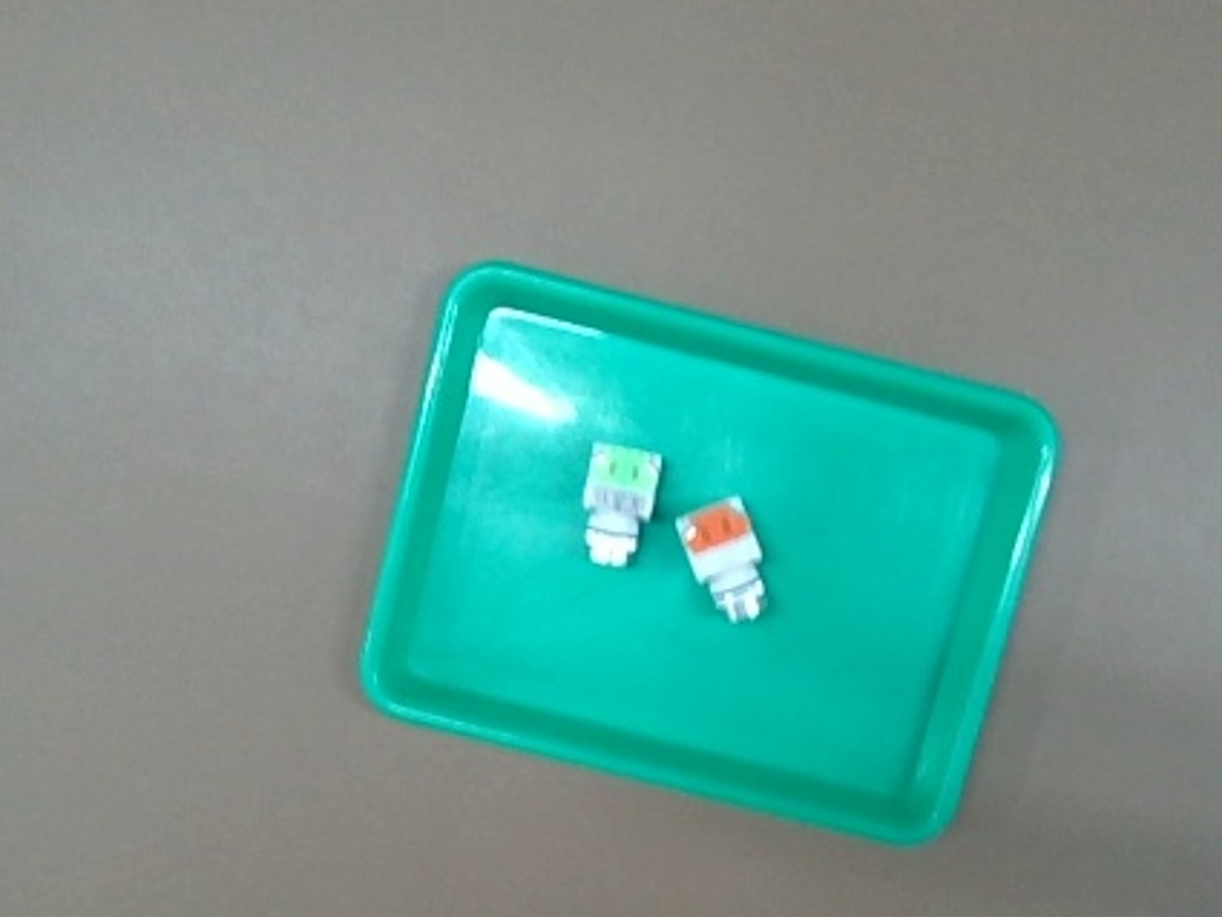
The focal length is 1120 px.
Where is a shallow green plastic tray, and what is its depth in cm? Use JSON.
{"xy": [892, 484], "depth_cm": 61.8}
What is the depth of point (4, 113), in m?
0.603
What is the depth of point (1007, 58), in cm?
59.2
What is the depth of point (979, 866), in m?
0.644
